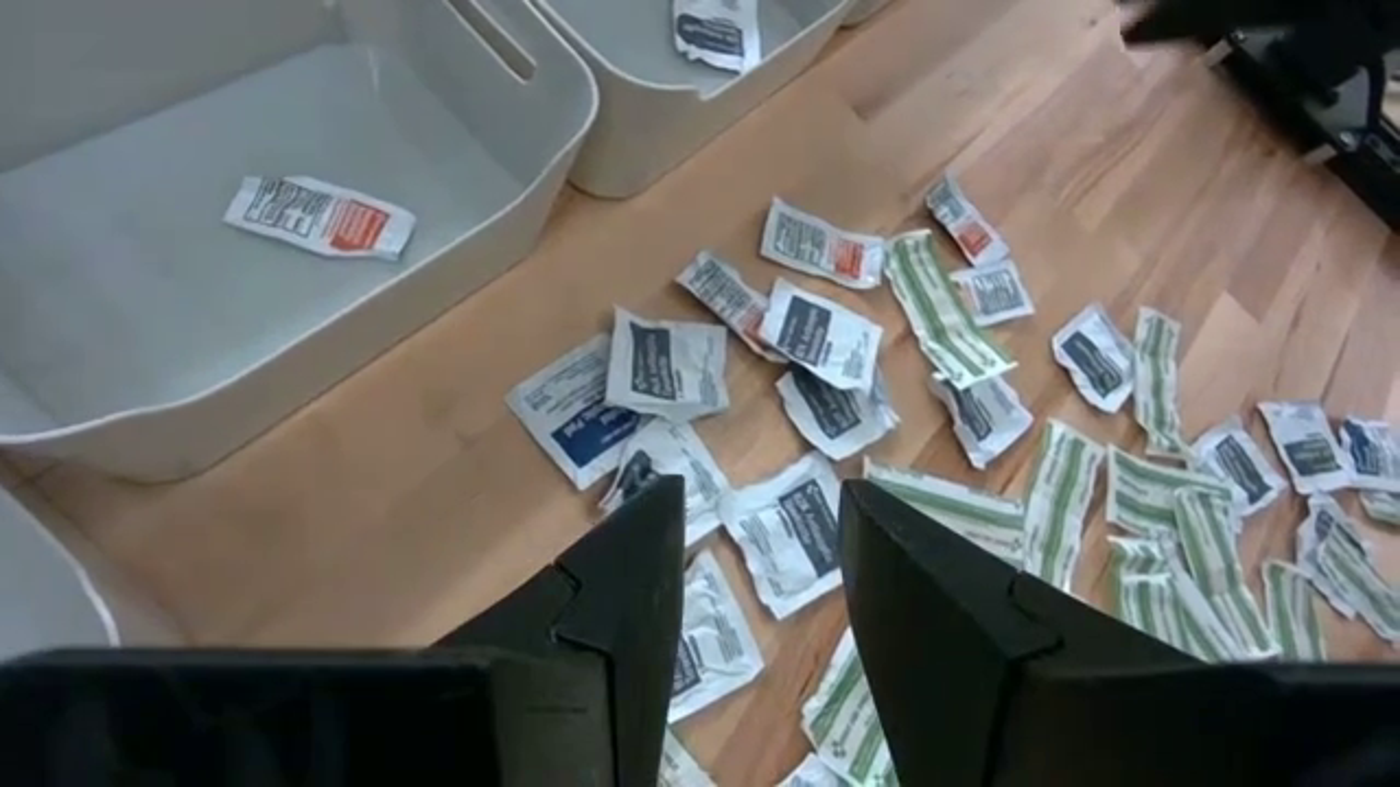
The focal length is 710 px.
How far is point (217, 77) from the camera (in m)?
0.271
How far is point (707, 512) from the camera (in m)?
0.280
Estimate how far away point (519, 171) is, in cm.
29.4
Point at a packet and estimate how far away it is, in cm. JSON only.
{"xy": [298, 210], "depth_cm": 26.8}
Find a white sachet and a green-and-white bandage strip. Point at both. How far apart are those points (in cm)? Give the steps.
White sachet: pixel (814, 329), depth ≈ 32.4 cm
Green-and-white bandage strip: pixel (959, 348), depth ≈ 34.7 cm
Gap in the image plane ≈ 7.5 cm
Depth gap = 34.7 − 32.4 = 2.3 cm
Total distance = √(gap in the image plane² + depth gap²) = √(7.5² + 2.3²) = 7.8 cm
